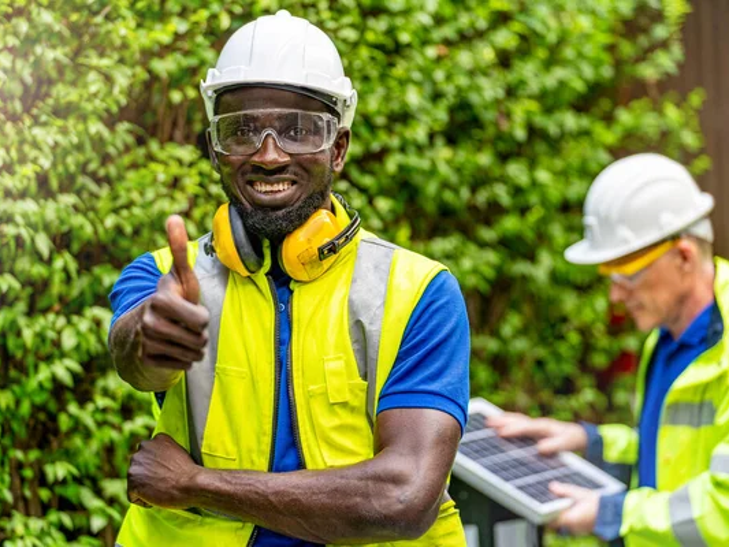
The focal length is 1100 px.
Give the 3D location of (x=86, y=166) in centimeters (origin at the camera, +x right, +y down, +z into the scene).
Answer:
(-83, -32, 332)

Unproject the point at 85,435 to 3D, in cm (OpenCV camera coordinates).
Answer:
(-83, 48, 327)

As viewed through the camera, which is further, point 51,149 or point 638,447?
point 638,447

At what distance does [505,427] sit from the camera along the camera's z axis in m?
3.43

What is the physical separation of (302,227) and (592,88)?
11.0 ft

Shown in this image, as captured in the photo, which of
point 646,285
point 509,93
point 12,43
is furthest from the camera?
point 509,93

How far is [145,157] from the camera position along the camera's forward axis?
138 inches

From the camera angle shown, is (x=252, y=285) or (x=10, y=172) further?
(x=10, y=172)

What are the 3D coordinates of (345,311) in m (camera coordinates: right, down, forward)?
(-0.04, 0.08, 2.30)

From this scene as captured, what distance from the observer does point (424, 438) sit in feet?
7.15

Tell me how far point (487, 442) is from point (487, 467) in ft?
0.67

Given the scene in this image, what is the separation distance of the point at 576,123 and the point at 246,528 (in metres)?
3.23

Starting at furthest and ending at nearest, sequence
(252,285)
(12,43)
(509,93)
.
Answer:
(509,93)
(12,43)
(252,285)

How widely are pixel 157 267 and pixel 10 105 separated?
100 centimetres

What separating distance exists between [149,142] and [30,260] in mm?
567

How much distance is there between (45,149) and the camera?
10.3ft

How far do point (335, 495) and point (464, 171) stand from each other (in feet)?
8.56

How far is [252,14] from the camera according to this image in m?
3.68

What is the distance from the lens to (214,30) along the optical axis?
11.7ft

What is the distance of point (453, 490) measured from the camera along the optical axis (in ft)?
10.7

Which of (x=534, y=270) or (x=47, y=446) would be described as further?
(x=534, y=270)

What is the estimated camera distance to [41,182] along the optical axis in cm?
321

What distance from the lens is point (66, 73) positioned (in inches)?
127
